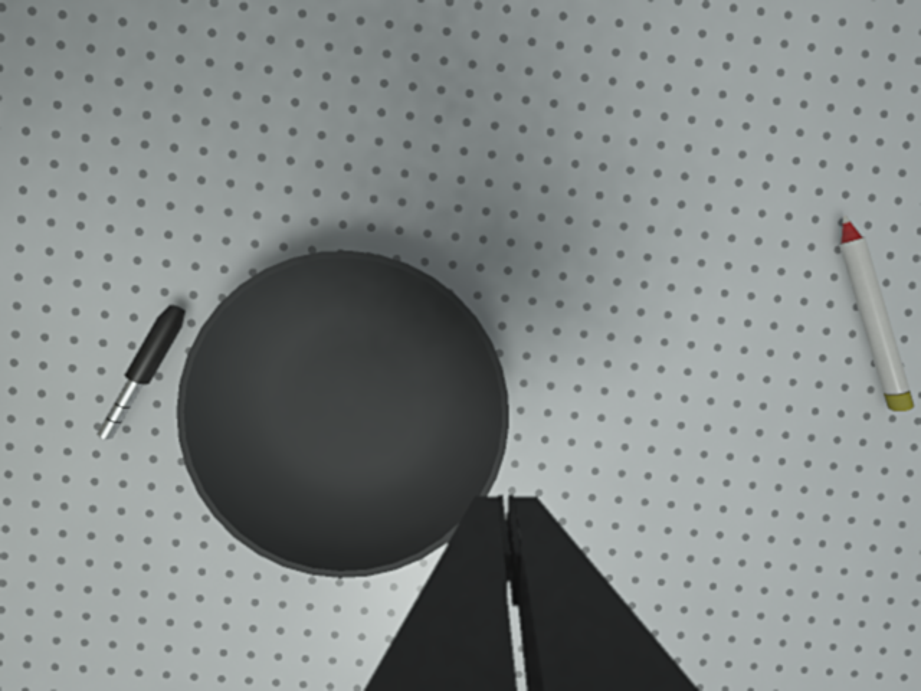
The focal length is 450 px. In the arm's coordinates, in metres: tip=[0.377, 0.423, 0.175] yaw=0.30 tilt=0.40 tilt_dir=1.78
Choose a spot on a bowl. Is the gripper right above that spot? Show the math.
Bowl: pixel (341, 413)
Where the gripper would land: (480, 438)
Offset right in the picture: about -0.062 m
Offset up in the picture: about 0.009 m
Picture right, in the arm's axes = (cos(yaw), sin(yaw)) = (cos(0.30), sin(0.30)) = (0.955, 0.296)
Picture up, in the arm's axes = (-sin(yaw), cos(yaw)) = (-0.296, 0.955)
Move = offset right * picture right + offset up * picture up = -0.062 * (0.955, 0.296) + 0.009 * (-0.296, 0.955) = (-0.062, -0.010) m
Target = tip + move = (0.377, 0.423) + (-0.062, -0.010) = (0.315, 0.413) m
Length of the move = sqrt((-0.062)^2 + (-0.010)^2) = 0.063 m
Lined up (within 0.02 m)? 0.063 >= 0.02, so no
